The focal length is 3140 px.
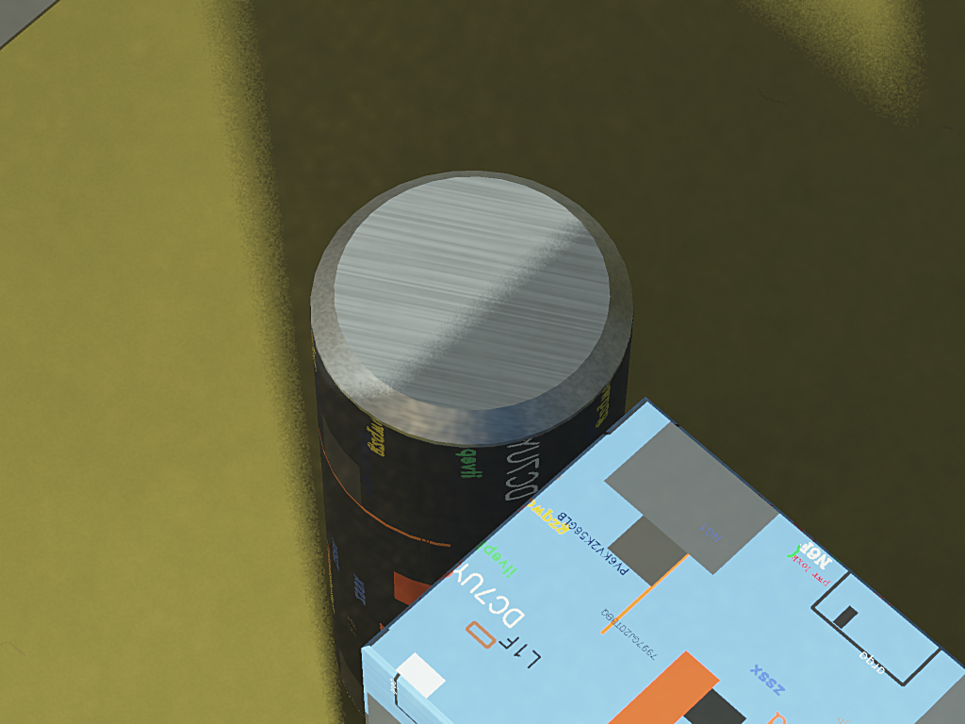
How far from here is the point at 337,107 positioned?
27.34 inches

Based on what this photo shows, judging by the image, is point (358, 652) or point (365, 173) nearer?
point (358, 652)

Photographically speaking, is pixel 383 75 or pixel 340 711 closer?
pixel 340 711

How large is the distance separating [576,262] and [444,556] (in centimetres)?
5.8

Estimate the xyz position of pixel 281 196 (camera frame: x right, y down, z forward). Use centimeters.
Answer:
(-4.4, -3.6, 68.2)

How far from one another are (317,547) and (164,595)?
0.106ft

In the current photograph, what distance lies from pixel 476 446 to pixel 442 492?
0.02m

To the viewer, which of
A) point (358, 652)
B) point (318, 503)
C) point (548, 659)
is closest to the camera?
point (548, 659)

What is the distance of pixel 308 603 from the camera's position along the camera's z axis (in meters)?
0.63

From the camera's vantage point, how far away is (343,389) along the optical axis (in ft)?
1.66

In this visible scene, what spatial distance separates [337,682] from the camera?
62.3cm

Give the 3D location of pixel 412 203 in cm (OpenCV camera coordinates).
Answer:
(-1.2, -2.6, 52.0)

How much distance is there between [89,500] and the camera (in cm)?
64.3

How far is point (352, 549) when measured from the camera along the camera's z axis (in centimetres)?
55.4

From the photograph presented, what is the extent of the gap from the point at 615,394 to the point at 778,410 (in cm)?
14.4

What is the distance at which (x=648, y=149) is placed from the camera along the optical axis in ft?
2.26

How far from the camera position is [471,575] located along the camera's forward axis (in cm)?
44.9

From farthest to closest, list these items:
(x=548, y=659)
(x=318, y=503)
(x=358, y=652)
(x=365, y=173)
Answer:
(x=365, y=173), (x=318, y=503), (x=358, y=652), (x=548, y=659)

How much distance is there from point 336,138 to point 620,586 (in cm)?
26.1

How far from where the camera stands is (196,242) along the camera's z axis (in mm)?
676

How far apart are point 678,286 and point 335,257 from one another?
16.8 cm

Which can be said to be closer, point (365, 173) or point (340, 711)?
point (340, 711)

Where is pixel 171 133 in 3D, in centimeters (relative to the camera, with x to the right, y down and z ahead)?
(-6.8, -5.0, 69.1)
